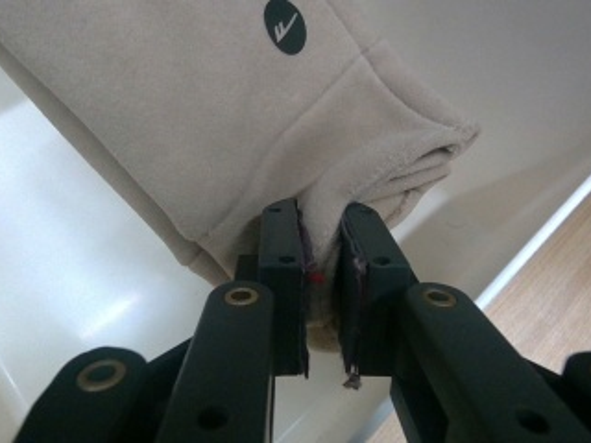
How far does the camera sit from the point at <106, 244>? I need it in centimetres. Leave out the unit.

18.3

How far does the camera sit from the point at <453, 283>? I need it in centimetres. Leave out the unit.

18.5

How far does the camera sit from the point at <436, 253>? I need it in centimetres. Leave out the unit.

19.1

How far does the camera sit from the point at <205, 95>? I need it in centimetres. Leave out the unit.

12.1

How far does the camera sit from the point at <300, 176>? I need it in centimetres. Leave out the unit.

12.6

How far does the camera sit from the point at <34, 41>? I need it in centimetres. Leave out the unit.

9.3

